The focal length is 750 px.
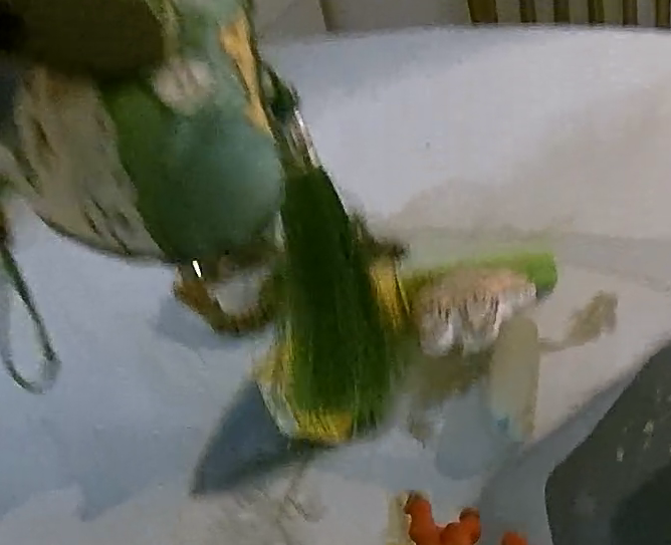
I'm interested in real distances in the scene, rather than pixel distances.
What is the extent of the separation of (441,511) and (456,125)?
0.952 feet

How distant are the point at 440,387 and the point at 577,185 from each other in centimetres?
15.9

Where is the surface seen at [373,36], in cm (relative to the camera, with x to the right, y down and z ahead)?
(2.7, -21.0, 64.3)

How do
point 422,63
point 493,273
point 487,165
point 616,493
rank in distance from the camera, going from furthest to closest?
point 422,63, point 487,165, point 493,273, point 616,493

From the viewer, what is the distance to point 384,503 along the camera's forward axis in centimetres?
25.8

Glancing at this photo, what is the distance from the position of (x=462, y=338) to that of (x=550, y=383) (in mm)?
39

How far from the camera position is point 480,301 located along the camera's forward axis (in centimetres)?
28.6

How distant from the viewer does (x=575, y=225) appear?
358mm

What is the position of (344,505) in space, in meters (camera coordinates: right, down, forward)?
(0.002, 0.084, 0.263)

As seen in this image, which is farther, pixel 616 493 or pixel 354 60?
pixel 354 60

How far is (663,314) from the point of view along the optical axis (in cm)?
29.6

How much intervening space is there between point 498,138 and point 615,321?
0.606 feet

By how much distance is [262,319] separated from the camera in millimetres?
360

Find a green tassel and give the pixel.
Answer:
(330,333)

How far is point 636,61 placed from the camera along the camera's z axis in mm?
501

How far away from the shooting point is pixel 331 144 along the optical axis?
0.500m

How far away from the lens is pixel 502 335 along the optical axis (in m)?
0.284

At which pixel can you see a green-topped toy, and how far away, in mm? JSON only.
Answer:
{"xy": [480, 304], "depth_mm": 285}

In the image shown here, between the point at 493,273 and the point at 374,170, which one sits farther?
the point at 374,170
